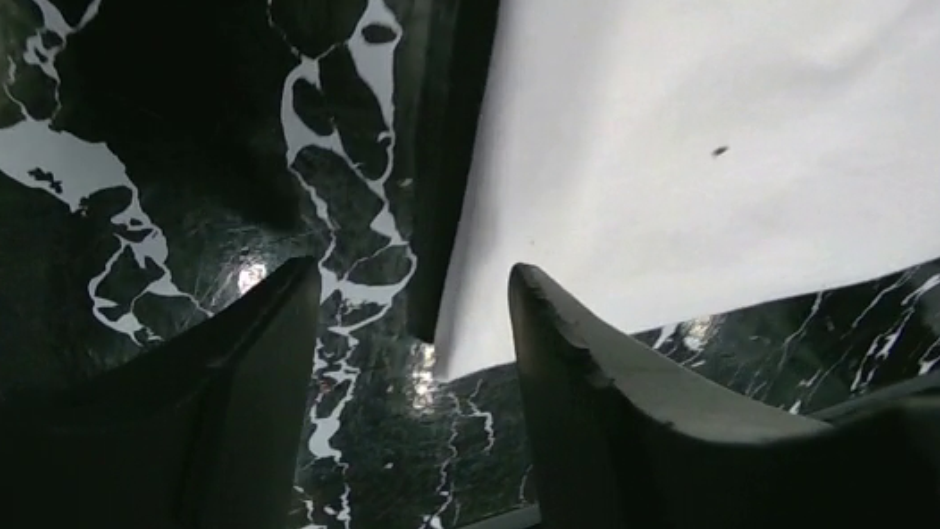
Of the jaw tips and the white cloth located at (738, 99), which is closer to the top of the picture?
The white cloth located at (738, 99)

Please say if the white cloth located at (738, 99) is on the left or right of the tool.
Right

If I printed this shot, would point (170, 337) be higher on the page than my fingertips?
No

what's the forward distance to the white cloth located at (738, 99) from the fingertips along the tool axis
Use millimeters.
About 42 millimeters

